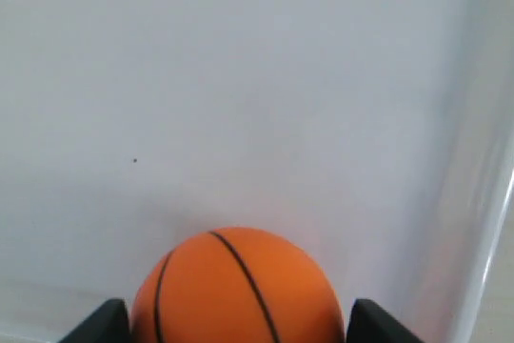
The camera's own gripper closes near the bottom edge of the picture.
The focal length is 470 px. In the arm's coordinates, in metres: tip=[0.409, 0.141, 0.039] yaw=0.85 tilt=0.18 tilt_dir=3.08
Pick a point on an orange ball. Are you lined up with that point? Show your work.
Orange ball: pixel (238, 323)
Where the gripper would land: (240, 334)
Offset right in the picture ≈ 0.001 m
Offset up in the picture ≈ 0.010 m
Picture right, in the arm's axes = (cos(yaw), sin(yaw)) = (cos(0.85), sin(0.85)) = (0.660, 0.751)
Picture up, in the arm's axes = (-sin(yaw), cos(yaw)) = (-0.751, 0.660)
Move = offset right · picture right + offset up · picture up = 0.001 · (0.660, 0.751) + 0.010 · (-0.751, 0.660) = (-0.007, 0.007) m
Target = tip + move = (0.409, 0.141) + (-0.007, 0.007) = (0.402, 0.148) m
Length of the move = √((-0.007)² + 0.007²) = 0.010 m
Lined up (within 0.02 m)? 0.010 < 0.02, so yes
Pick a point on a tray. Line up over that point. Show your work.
Tray: pixel (111, 131)
Where the gripper would land: (240, 334)
Offset right in the picture ≈ -0.049 m
Offset up in the picture ≈ 0.048 m
Picture right, in the arm's axes = (cos(yaw), sin(yaw)) = (cos(0.85), sin(0.85)) = (0.660, 0.751)
Picture up, in the arm's axes = (-sin(yaw), cos(yaw)) = (-0.751, 0.660)
Move = offset right · picture right + offset up · picture up = -0.049 · (0.660, 0.751) + 0.048 · (-0.751, 0.660) = (-0.068, -0.005) m
Target = tip + move = (0.409, 0.141) + (-0.068, -0.005) = (0.341, 0.136) m
Length of the move = √((-0.068)² + (-0.005)²) = 0.068 m
Lined up already (within 0.02 m)? 0.068 ≥ 0.02, so no
